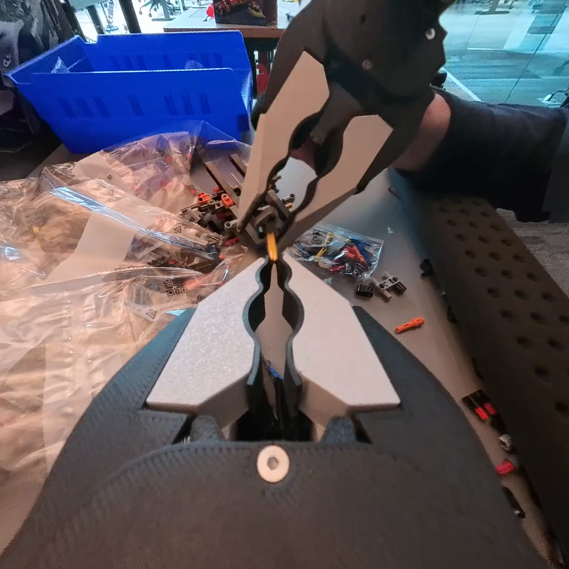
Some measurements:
Is the camera more than 20 centimeters away from the tabletop at pixel (411, 269)? yes
Quick check: how far is the dark grey block at pixel (264, 221) from the tabletop at pixel (411, 269)? 17.9 centimeters
From the viewpoint of this shot, is the point at (168, 370) under 4 centimeters away? no
